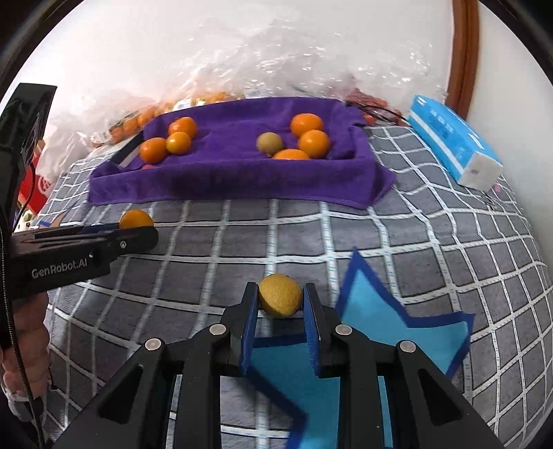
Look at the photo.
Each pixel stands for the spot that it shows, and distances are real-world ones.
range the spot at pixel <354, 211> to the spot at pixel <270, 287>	100 mm
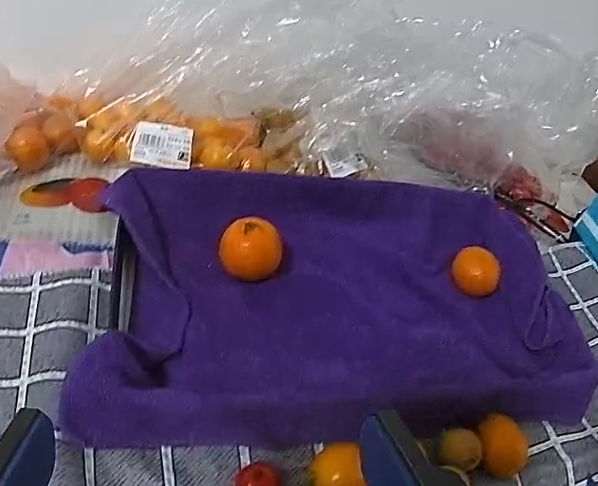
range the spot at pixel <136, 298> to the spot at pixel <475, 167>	330 mm
